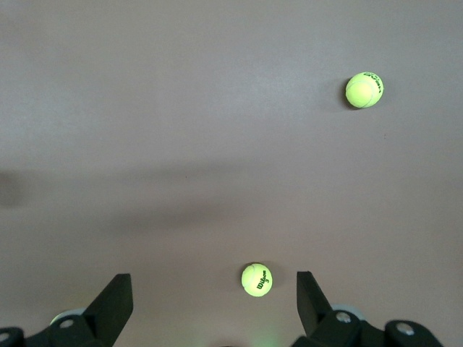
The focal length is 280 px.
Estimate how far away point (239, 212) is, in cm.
62.6
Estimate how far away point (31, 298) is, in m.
0.673
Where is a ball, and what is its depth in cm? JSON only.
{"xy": [364, 88], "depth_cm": 51.7}
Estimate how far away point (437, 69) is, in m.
0.562
